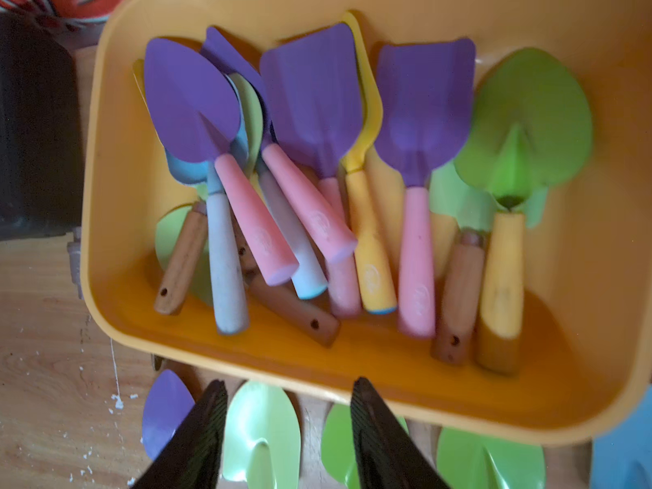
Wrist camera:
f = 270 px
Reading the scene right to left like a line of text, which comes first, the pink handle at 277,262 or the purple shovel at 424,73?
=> the purple shovel
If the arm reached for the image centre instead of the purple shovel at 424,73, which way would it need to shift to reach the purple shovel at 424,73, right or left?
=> right
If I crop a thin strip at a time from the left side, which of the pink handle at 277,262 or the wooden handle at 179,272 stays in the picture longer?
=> the pink handle
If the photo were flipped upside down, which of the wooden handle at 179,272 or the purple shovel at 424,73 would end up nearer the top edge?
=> the wooden handle
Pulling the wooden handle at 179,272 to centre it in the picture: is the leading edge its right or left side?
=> right
